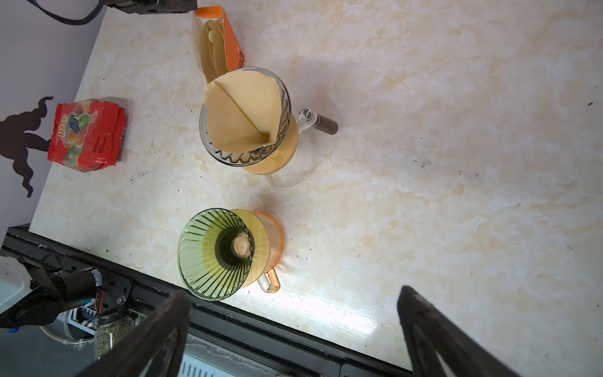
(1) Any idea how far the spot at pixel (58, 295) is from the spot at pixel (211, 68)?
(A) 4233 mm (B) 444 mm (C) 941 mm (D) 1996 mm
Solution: B
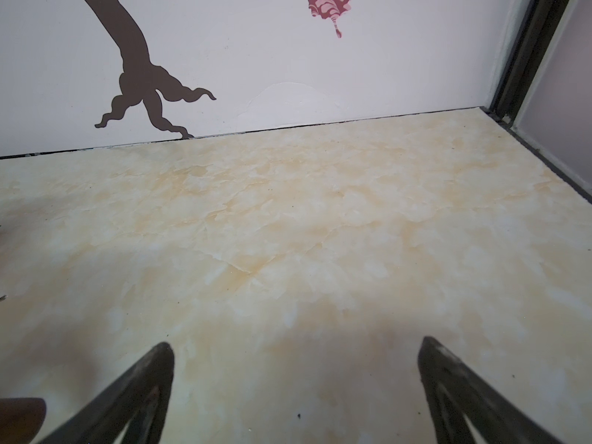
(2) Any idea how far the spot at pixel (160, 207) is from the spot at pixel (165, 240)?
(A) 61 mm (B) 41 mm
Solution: A
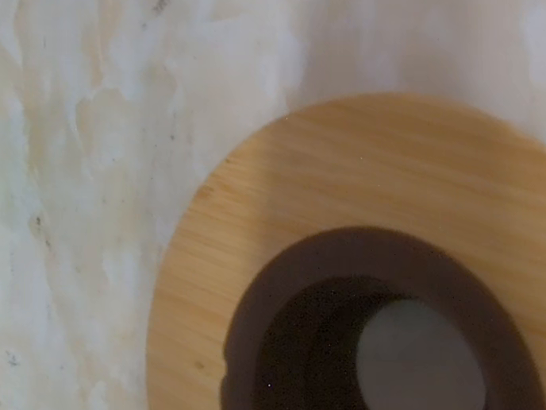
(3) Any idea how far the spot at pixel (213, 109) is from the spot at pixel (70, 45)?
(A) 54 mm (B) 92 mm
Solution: A
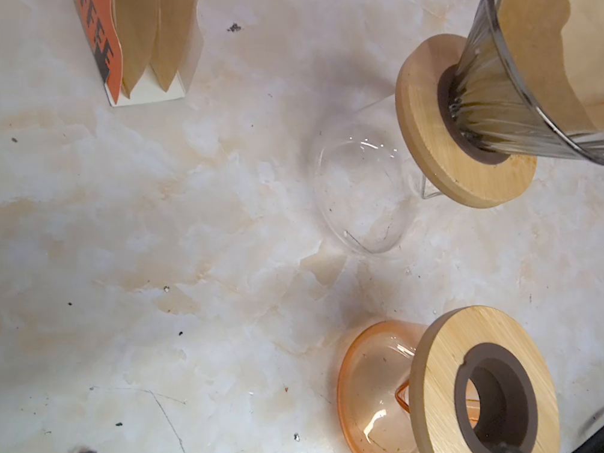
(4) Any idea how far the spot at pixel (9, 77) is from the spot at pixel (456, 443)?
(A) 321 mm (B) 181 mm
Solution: A
